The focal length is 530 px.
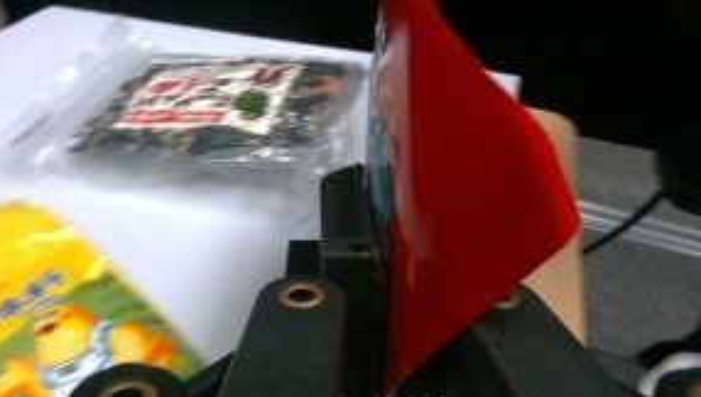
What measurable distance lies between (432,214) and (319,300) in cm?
1.9

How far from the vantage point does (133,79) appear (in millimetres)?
423

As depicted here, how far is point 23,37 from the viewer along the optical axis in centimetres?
50.3

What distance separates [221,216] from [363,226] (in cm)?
25.0

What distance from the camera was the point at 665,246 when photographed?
46.36 inches

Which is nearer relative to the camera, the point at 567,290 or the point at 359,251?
the point at 359,251

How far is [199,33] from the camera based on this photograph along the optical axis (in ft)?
1.706

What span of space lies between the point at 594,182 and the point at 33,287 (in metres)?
1.264

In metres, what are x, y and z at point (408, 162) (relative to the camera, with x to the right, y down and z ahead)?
(0.008, -0.005, 0.075)

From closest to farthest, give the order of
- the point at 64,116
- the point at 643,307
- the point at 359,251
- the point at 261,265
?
1. the point at 359,251
2. the point at 261,265
3. the point at 64,116
4. the point at 643,307

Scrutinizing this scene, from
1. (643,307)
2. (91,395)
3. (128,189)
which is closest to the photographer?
(91,395)

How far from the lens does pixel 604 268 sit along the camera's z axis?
112.6 centimetres

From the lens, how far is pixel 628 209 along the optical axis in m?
1.222

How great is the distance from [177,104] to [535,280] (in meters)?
0.266

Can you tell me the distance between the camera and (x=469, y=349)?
0.234ft

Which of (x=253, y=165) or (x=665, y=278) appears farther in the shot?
(x=665, y=278)

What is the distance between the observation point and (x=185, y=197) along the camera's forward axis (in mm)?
341

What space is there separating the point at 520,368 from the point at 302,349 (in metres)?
0.026

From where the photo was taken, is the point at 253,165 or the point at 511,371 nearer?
the point at 511,371

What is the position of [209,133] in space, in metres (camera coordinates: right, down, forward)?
(-0.092, -0.042, 0.342)

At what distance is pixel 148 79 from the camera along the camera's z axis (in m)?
0.414

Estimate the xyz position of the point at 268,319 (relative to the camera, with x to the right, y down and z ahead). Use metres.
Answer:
(-0.011, 0.016, 0.069)

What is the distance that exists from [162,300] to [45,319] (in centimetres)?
5.8
